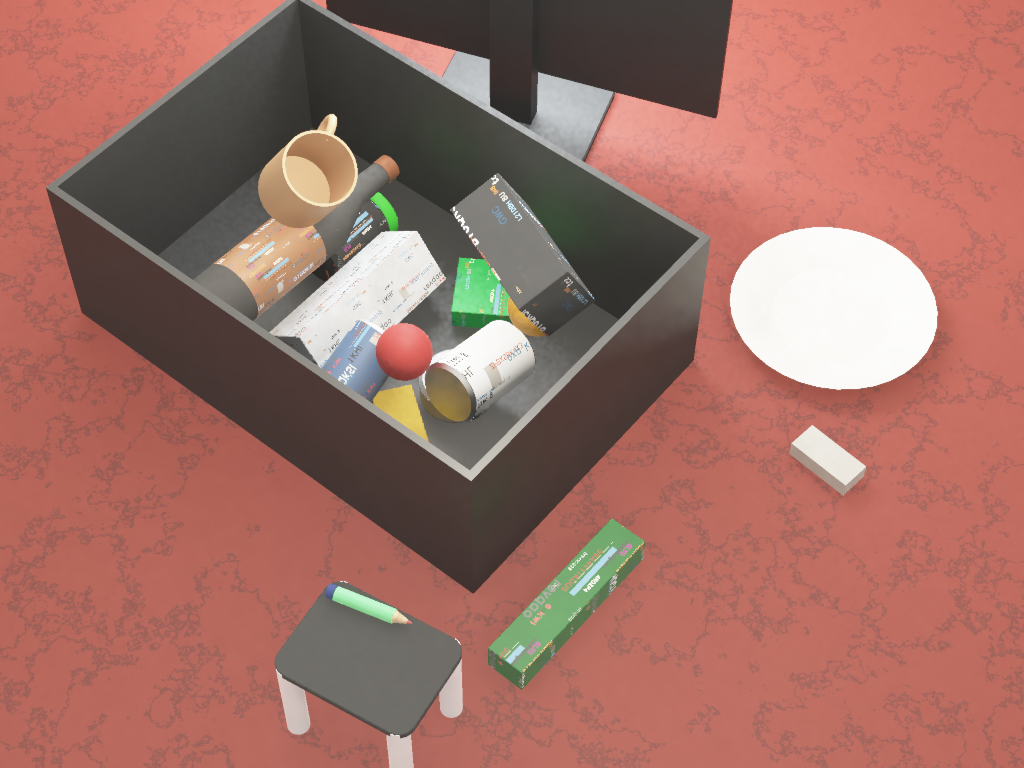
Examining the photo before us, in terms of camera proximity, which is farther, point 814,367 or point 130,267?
point 814,367

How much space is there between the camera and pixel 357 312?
213.8 centimetres

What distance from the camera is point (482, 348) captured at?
206.3 centimetres

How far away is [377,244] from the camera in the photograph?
7.253ft

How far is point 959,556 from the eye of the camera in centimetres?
204.9

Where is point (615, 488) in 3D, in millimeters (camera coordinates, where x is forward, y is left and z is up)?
(2098, -114, -115)

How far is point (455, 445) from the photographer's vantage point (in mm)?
2126

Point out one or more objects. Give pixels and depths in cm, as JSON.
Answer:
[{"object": "box", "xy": [522, 255], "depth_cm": 197.0}, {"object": "bottle", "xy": [289, 249], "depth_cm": 209.8}]

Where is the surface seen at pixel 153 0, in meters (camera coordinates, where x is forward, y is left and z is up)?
(2.551, 0.482, 0.516)

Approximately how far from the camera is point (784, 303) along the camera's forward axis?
88.48 inches

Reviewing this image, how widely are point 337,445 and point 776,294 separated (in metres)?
0.59

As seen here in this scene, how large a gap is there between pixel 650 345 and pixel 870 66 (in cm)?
65.6

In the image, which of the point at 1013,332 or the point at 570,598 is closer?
the point at 570,598

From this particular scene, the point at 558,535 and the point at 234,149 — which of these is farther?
the point at 234,149

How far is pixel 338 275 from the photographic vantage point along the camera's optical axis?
2.19 metres

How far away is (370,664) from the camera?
5.985 feet

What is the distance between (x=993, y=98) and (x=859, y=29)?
0.669ft

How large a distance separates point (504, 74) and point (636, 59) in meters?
0.17
